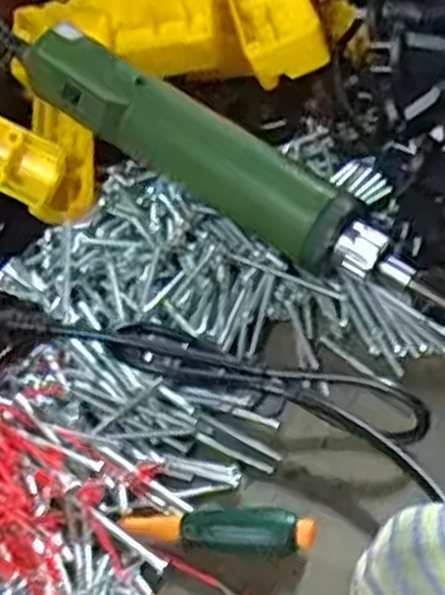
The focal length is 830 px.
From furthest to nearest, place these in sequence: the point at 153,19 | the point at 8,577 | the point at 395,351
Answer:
the point at 153,19 → the point at 395,351 → the point at 8,577

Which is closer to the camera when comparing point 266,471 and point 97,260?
point 266,471

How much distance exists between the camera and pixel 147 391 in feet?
1.178

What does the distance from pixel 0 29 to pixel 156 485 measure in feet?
0.795

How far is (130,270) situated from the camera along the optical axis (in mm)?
399

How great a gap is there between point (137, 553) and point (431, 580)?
0.135 m

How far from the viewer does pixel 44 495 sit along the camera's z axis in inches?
12.63

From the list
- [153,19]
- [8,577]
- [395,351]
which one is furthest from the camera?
[153,19]

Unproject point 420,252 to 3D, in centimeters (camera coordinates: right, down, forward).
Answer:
(9.6, -2.2, 39.9)

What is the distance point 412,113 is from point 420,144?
0.67 inches

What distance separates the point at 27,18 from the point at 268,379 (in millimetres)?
275

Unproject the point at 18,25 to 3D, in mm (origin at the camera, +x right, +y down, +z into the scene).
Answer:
(-113, -150, 498)

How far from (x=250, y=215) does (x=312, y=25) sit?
0.128 metres

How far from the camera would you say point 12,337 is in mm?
355

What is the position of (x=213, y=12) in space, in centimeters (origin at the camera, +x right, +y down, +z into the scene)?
(-0.4, -15.8, 48.7)

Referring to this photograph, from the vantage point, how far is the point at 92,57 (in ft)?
1.388

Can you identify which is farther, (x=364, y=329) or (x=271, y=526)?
(x=364, y=329)

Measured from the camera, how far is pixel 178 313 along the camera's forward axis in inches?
15.04

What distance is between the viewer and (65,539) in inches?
12.39

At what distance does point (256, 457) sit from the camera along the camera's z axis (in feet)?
1.132

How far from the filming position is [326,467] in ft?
1.108

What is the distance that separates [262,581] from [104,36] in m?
0.335

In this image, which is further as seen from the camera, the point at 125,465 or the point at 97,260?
the point at 97,260
